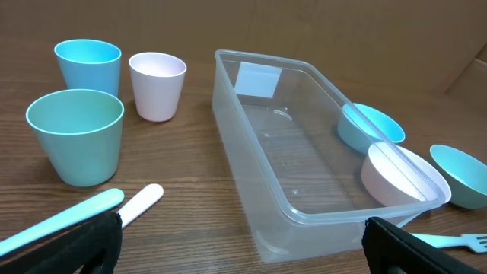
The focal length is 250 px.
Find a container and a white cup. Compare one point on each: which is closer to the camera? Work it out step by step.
Container: at (308, 202), depth: about 32.6 cm
White cup: at (157, 68), depth: about 37.4 cm
Depths: 32.6 < 37.4
Closer: container
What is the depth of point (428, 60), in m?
0.785
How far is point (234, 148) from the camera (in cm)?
32.2
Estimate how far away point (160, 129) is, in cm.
36.8
